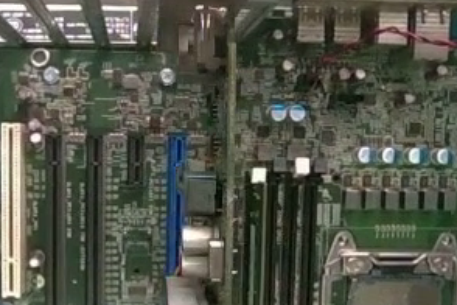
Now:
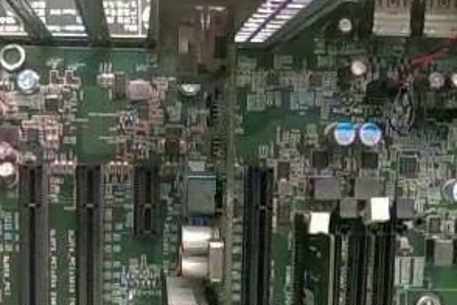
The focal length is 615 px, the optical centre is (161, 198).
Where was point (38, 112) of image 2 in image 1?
[58, 97]
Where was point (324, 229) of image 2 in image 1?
[262, 179]
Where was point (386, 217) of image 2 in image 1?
[307, 171]
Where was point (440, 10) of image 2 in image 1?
[345, 24]
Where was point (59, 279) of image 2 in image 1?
[73, 218]
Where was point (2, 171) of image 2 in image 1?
[33, 139]
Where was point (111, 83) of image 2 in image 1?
[110, 76]
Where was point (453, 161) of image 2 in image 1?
[361, 133]
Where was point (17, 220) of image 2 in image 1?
[44, 174]
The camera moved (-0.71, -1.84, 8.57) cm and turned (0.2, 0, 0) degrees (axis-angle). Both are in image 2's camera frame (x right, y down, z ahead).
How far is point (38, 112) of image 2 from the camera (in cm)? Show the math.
In image 1: (58, 97)
Lens distortion: small
With the camera's turn undone = (58, 97) rotated by (-0.2, 0, 0) degrees = (58, 99)
Parallax in x = 58 - 38 = 20 px
Pixels from centre = 58 - 161 = -103 px
Depth = (focal length × move right - pixels from centre × move ahead) / parallax = (615 × (-0.71) - (-103) × 8.57) / 20 = (-436.65 - (-882.71)) / 20 = 446.06 / 20 = 22.3 cm
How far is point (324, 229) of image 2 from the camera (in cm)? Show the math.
In image 1: (262, 179)
Lens distortion: small
With the camera's turn undone = (262, 179) rotated by (-0.2, 0, 0) degrees = (262, 181)
Parallax in x = 262 - 324 = -62 px
Pixels from centre = 262 - 161 = 101 px
Depth = (focal length × move right - pixels from centre × move ahead) / parallax = (615 × (-0.71) - 101 × 8.57) / (-62) = (-436.65 - 865.57) / (-62) = -1302.22 / (-62) = 21.0 cm
